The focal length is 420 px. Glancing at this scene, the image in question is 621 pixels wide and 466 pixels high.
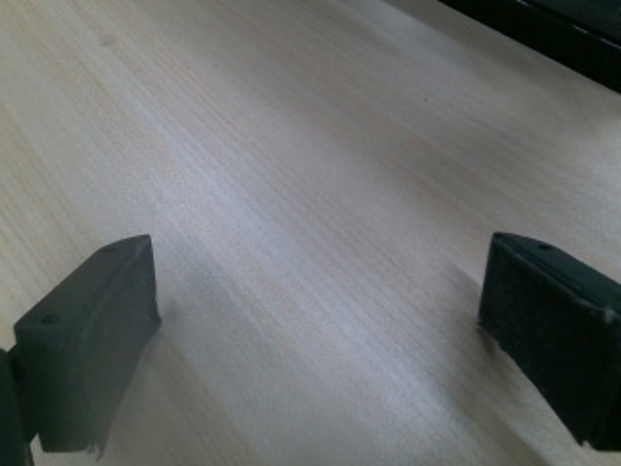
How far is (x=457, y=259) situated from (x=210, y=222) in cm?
6.6

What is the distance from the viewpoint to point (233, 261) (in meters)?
0.11

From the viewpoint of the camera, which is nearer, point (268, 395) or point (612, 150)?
point (268, 395)

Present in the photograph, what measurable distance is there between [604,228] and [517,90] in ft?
0.17

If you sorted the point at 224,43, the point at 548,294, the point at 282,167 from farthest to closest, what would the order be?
1. the point at 224,43
2. the point at 282,167
3. the point at 548,294

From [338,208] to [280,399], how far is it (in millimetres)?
52

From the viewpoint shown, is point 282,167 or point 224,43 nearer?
point 282,167

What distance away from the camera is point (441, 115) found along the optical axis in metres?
0.14

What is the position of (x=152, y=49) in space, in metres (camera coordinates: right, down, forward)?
(-0.057, -0.066, 0.148)

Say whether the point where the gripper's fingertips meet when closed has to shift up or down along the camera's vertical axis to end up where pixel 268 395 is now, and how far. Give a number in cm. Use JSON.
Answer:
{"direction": "down", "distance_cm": 3.0}

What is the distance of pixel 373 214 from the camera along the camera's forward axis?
118 mm

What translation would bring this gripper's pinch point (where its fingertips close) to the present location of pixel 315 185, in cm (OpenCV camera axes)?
(0.0, -2.0, 0.9)

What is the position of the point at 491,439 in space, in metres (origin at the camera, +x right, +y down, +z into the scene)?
(0.038, 0.044, 0.092)

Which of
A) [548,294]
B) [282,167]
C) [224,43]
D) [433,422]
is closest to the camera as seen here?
[548,294]

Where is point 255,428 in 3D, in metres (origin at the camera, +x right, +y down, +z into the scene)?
(-0.012, 0.042, 0.090)

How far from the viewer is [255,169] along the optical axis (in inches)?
4.87

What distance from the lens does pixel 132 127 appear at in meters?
0.13

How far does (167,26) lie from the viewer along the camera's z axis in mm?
155

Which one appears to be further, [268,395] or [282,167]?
[282,167]

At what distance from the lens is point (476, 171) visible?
127 mm

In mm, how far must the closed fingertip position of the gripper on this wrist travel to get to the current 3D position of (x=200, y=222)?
32

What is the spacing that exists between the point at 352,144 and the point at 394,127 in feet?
0.05

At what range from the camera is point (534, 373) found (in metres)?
0.08

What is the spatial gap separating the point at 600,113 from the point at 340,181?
8.8cm

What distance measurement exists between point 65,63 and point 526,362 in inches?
6.49

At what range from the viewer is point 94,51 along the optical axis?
0.15m

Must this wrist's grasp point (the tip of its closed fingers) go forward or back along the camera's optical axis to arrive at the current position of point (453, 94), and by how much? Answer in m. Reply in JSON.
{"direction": "forward", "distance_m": 0.029}
